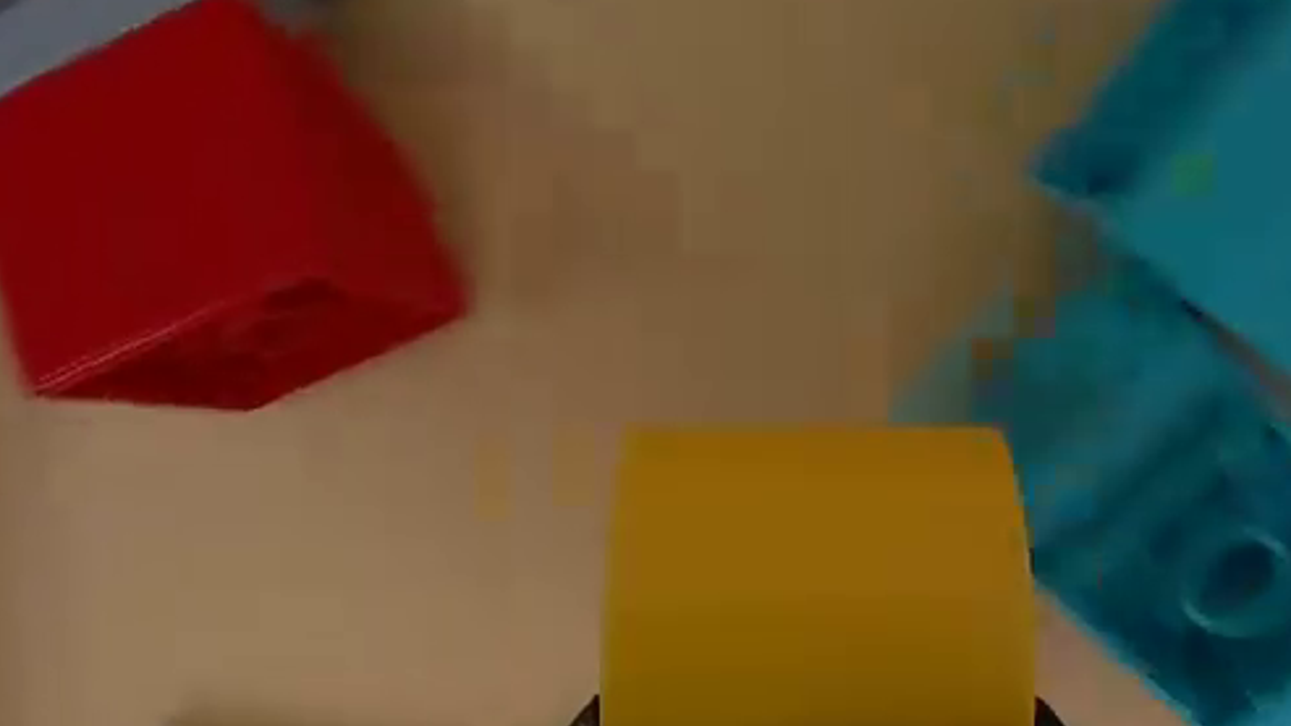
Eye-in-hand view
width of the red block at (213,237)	4.0 centimeters.
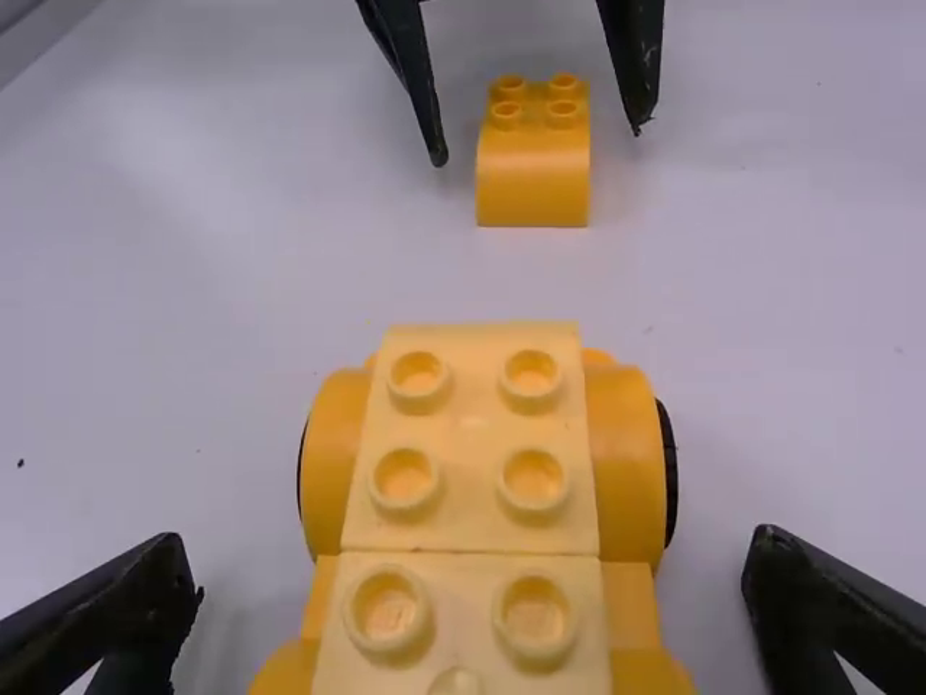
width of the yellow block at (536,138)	3.1 centimeters.
